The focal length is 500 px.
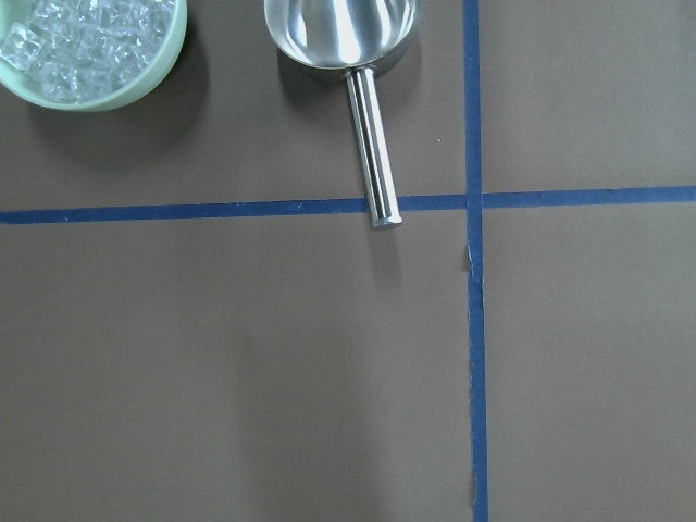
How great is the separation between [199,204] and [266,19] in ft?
0.426

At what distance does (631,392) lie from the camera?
1.074 ft

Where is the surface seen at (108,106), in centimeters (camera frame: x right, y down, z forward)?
(-14.8, -9.4, 30.9)

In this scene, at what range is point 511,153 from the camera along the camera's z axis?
33.2 cm

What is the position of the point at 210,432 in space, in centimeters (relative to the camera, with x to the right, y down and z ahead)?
(-9.8, 12.2, 35.4)

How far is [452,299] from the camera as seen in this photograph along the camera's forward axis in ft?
1.106

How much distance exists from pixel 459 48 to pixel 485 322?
0.600 feet

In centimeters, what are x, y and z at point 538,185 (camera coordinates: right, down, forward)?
(12.5, -4.9, 33.1)

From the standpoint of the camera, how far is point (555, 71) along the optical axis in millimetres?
328

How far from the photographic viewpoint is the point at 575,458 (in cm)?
33.1

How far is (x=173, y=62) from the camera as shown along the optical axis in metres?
0.324

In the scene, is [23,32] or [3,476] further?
[3,476]

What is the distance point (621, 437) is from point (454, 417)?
4.27 inches

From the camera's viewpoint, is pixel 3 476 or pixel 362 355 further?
pixel 3 476

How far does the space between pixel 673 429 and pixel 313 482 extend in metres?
0.240

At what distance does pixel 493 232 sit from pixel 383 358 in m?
0.112

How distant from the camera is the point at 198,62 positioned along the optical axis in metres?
0.350

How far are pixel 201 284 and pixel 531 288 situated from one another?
0.225m

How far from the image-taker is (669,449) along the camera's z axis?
32.5 centimetres

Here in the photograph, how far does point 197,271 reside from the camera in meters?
0.353
